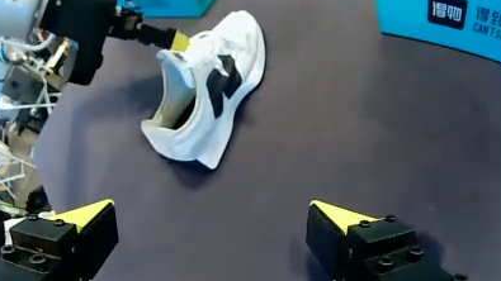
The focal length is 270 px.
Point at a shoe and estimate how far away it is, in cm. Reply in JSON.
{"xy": [211, 76], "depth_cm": 38.2}
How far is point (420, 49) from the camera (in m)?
0.293
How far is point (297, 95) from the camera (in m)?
0.383
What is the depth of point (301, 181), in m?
0.323
